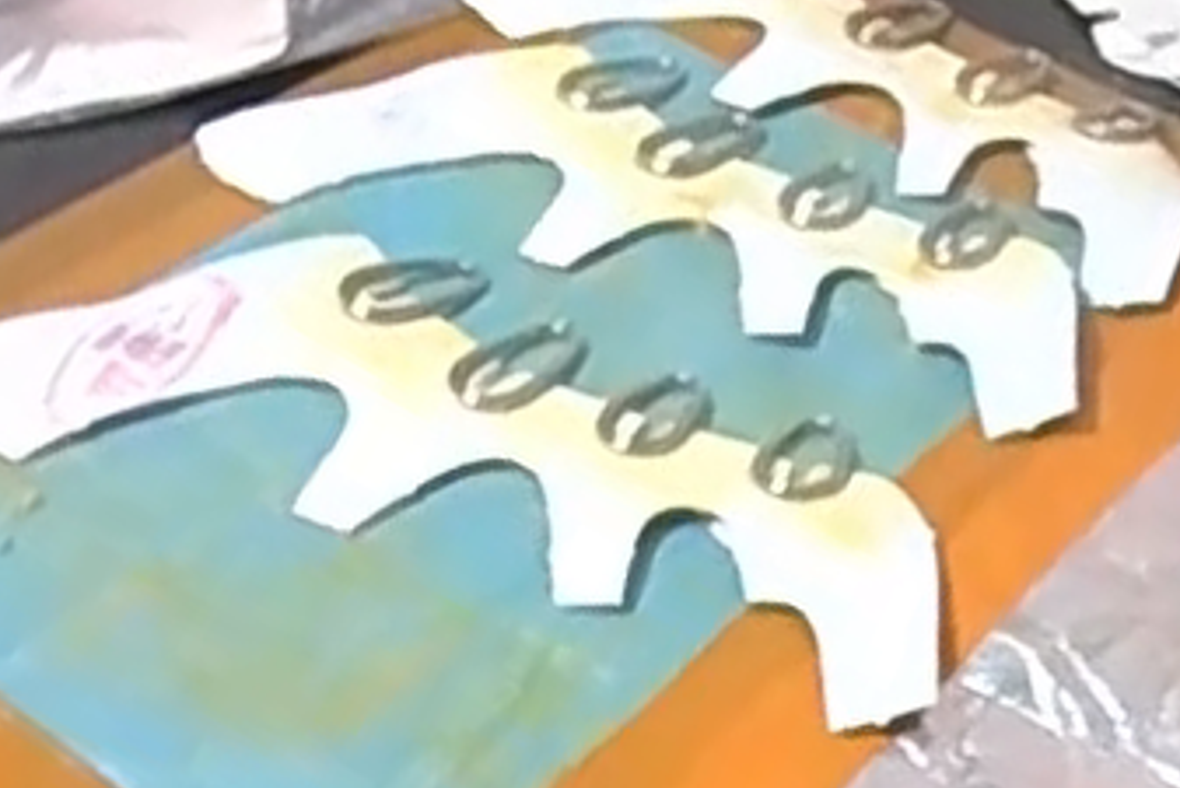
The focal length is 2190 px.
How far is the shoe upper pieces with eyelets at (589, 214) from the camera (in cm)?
52.0
